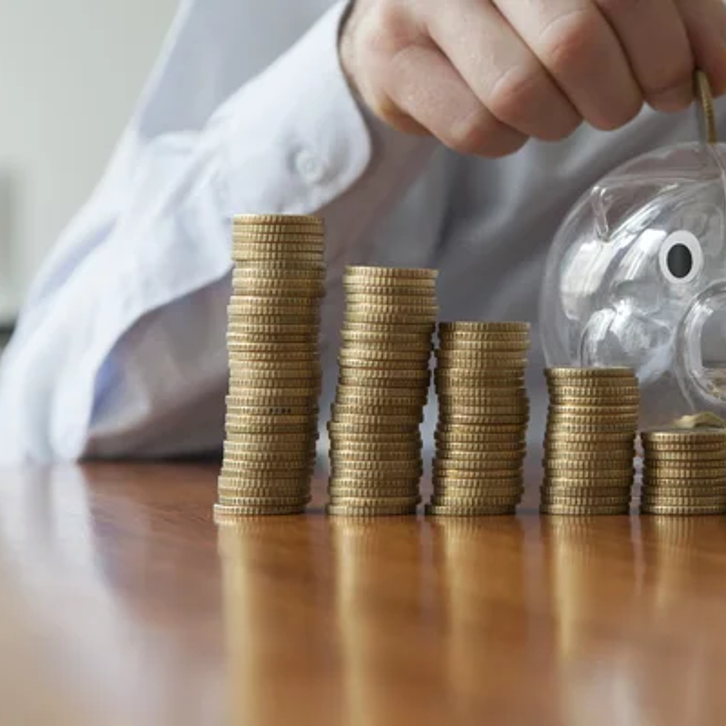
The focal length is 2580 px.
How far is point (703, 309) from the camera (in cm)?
70.5
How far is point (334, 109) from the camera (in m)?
0.91
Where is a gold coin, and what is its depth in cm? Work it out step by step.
Pixel: (264, 501)
Edges: (218, 501), (311, 500)
Span in pixels = sqrt((311 - 218)^2 + (501 - 500)^2) = 93 px
Physical span ≈ 2.4 cm
Depth = focal length * physical span / span in pixels = 2580 * 2.4 / 93 = 66.6 cm
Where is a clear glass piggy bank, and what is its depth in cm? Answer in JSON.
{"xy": [721, 296], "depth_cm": 70.5}
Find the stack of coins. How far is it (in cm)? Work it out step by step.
Pixel: (273, 367)
Edges: (265, 512), (280, 218)
Span in pixels = sqrt((280 - 265)^2 + (512 - 218)^2) = 294 px
Physical span ≈ 7.7 cm
Depth = focal length * physical span / span in pixels = 2580 * 7.7 / 294 = 67.6 cm
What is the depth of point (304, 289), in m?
0.68
